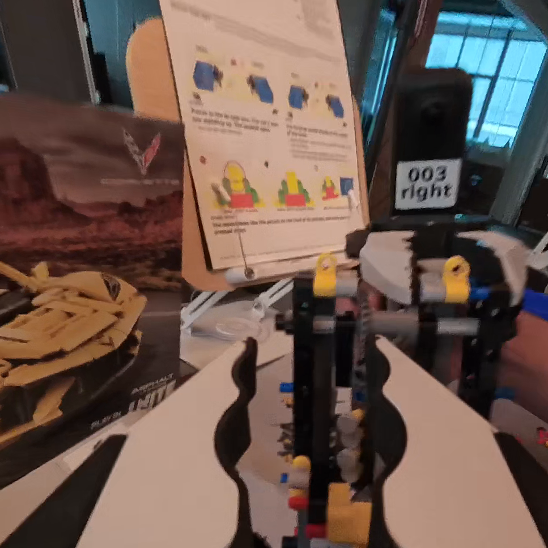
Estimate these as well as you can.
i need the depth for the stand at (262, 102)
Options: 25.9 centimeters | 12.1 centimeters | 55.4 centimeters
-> 55.4 centimeters
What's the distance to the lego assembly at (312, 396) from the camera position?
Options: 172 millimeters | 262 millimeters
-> 172 millimeters
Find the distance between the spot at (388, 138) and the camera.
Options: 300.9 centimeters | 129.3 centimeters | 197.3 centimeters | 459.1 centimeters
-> 459.1 centimeters
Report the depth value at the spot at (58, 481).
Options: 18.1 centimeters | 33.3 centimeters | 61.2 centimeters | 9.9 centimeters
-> 33.3 centimeters
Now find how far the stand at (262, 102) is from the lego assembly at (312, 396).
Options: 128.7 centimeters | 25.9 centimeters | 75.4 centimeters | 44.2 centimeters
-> 44.2 centimeters
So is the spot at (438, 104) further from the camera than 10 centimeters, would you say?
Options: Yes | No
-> Yes
